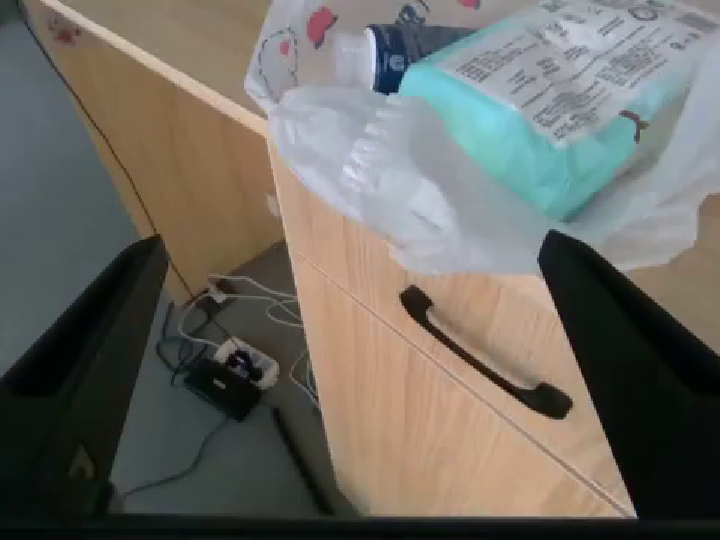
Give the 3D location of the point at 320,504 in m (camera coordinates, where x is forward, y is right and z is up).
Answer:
(1.099, -0.091, -0.530)

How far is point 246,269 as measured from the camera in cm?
155.9

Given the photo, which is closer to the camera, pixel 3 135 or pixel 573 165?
pixel 573 165

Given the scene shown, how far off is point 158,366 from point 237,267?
38.5 cm

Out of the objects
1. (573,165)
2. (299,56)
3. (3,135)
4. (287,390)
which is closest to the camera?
(573,165)

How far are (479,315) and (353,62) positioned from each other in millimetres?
196

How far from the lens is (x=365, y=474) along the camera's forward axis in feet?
2.727

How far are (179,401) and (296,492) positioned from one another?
0.410 metres

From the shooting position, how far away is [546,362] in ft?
0.986

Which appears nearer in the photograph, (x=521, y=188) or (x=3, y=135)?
(x=521, y=188)

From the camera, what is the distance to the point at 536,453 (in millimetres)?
371

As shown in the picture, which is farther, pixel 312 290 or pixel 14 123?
pixel 14 123

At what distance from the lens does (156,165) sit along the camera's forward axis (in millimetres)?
1167

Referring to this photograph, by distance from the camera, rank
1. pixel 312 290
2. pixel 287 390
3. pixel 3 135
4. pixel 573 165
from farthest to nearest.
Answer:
1. pixel 3 135
2. pixel 287 390
3. pixel 312 290
4. pixel 573 165

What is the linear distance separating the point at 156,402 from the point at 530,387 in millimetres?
1200

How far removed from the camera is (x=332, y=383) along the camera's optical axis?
0.655 meters

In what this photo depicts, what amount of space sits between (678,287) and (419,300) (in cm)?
15.2

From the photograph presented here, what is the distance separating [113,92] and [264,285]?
697 mm

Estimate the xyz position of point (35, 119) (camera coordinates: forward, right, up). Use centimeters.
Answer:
(232.2, -162.0, 75.4)

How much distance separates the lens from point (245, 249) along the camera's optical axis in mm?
1530

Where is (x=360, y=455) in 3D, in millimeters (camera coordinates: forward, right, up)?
(779, 0, -294)

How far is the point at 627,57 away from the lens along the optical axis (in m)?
0.273

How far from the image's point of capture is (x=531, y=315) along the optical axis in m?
0.285
